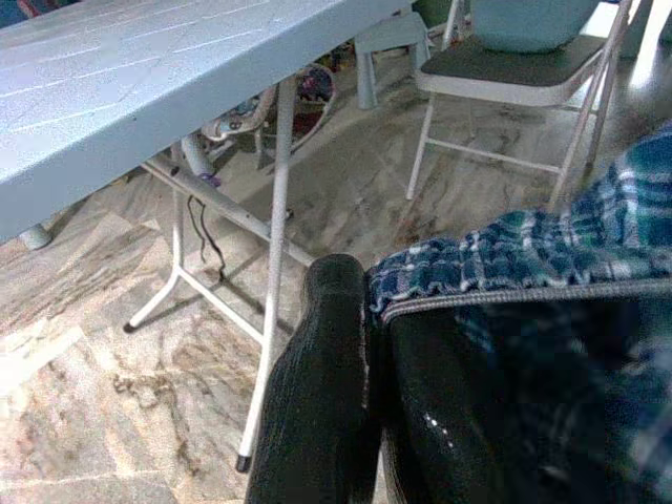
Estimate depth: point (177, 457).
85 centimetres.
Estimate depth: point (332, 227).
126 centimetres.
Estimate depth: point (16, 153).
32 centimetres.
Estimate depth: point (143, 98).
35 centimetres.
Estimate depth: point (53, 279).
129 centimetres.
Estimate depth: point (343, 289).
8 centimetres.
